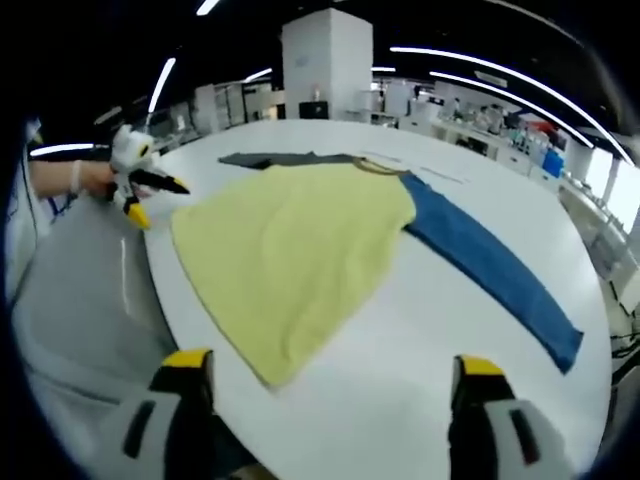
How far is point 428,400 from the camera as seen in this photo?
0.12 metres

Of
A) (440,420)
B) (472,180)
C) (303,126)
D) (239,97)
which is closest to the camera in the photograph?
(440,420)

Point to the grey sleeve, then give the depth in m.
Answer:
[270,158], 0.519 m

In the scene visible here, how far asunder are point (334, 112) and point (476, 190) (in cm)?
274.0

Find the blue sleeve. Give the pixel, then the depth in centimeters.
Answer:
(490, 260), 21.8 centimeters

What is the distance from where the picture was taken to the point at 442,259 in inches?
8.85

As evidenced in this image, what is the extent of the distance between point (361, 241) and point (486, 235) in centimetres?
20.6

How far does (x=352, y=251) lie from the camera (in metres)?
0.23

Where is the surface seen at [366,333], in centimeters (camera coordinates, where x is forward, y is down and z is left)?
(16.2, 6.3, -3.0)

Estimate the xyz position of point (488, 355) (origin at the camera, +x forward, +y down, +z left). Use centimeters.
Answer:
(13.3, 8.9, -14.2)

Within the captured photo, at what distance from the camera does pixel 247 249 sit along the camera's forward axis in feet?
0.79

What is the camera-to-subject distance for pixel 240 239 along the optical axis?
255 mm

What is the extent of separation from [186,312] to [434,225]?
329 millimetres

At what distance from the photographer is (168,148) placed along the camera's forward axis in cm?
354.3

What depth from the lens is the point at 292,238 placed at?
25.2 centimetres

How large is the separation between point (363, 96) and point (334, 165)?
8.376ft

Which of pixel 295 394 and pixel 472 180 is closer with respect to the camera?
pixel 295 394

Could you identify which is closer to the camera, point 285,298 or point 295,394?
point 295,394

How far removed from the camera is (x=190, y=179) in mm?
475
